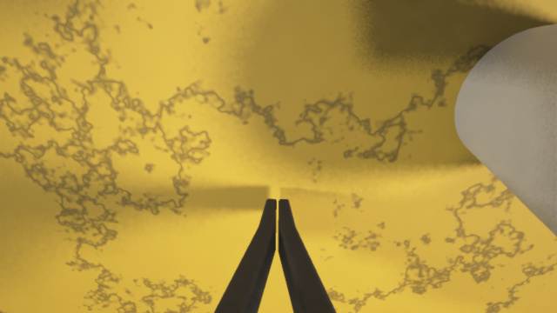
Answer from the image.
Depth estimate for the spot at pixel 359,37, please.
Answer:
roughly 98 mm
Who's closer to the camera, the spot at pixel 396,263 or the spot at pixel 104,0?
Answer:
the spot at pixel 104,0
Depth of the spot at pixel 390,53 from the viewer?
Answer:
roughly 100 mm
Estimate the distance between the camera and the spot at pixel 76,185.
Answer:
roughly 125 mm
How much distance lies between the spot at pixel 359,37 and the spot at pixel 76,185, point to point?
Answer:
roughly 128 mm
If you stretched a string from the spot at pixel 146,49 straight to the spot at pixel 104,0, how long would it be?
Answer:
roughly 18 mm
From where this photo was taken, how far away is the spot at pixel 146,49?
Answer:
roughly 101 mm
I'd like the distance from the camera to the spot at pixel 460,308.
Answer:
roughly 152 mm
